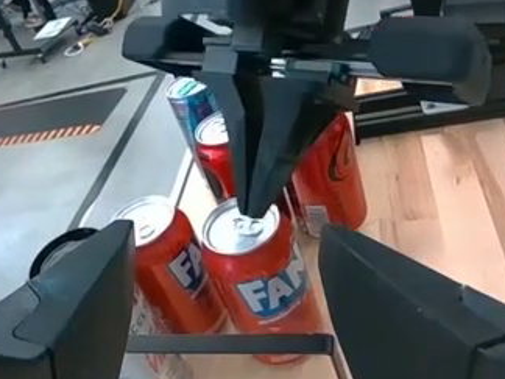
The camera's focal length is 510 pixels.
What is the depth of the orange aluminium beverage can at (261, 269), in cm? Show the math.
True span ≈ 6.0 cm
Opposite edges: (215, 285), (301, 256)
Span in the image = √((301 - 215)² + (285 - 256)²) = 91 px
Depth = focal length · true span / span in the image = 510 · 6.0 / 91 = 33.6 cm
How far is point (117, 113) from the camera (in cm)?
296.5
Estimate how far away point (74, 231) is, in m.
0.34
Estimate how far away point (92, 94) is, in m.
3.33
